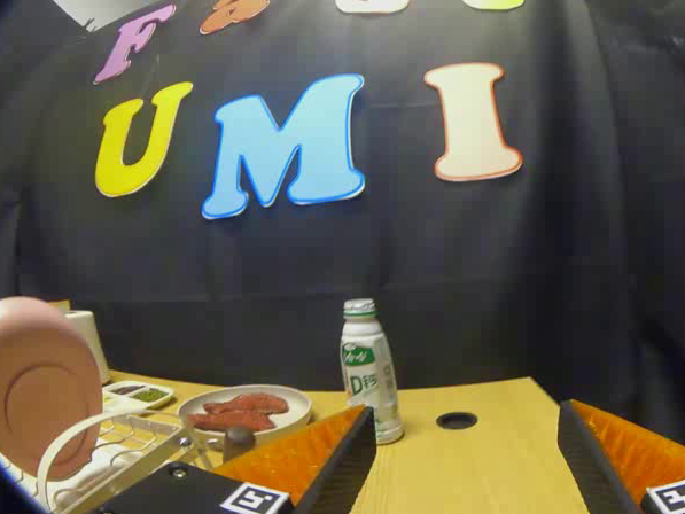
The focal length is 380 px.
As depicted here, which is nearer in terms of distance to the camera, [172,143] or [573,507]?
[573,507]

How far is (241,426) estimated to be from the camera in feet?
1.37

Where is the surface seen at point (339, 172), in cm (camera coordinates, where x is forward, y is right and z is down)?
(67.9, -1.2, -17.5)

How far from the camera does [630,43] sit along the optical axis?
0.48 m

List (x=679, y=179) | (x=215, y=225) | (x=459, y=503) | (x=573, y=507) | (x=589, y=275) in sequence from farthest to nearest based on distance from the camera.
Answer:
(x=215, y=225) > (x=589, y=275) > (x=679, y=179) > (x=459, y=503) > (x=573, y=507)

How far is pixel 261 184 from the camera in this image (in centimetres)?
71.5

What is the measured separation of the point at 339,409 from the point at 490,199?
1.527 ft

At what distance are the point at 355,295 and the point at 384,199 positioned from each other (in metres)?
0.20

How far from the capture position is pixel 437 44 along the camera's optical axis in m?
0.68

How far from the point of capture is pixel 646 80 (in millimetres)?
455

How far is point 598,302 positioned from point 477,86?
0.54 metres

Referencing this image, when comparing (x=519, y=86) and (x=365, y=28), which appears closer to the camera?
(x=519, y=86)

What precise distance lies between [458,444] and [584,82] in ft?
2.59

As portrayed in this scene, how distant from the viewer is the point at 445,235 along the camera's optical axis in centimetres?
62.2

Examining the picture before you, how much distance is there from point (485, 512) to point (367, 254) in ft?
1.64

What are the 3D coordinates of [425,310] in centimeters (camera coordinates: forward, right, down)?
(61.5, 13.6, 10.3)

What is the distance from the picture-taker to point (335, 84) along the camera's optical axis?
2.322ft

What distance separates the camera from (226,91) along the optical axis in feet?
2.52

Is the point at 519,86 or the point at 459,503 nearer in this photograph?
the point at 459,503

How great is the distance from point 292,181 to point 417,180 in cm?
23.5

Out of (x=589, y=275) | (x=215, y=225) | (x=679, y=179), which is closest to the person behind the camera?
(x=679, y=179)

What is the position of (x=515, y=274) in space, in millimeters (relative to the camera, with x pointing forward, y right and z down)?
(588, 291, 35)

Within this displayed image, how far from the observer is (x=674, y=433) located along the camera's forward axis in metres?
0.37
